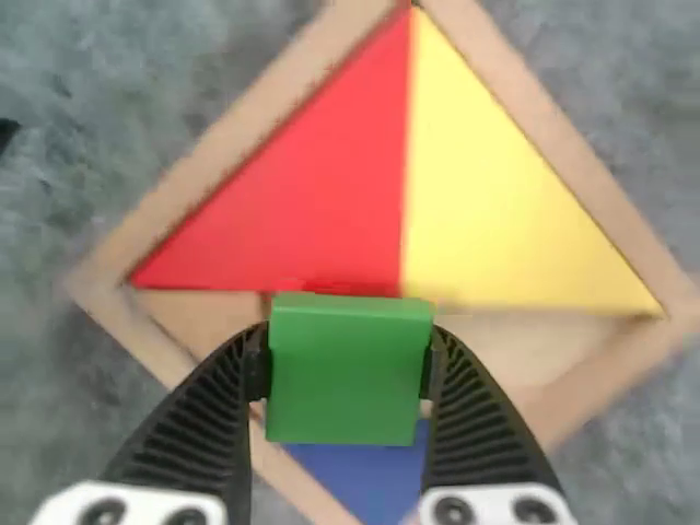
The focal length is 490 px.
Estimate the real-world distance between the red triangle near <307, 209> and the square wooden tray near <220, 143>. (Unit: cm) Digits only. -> 2.7
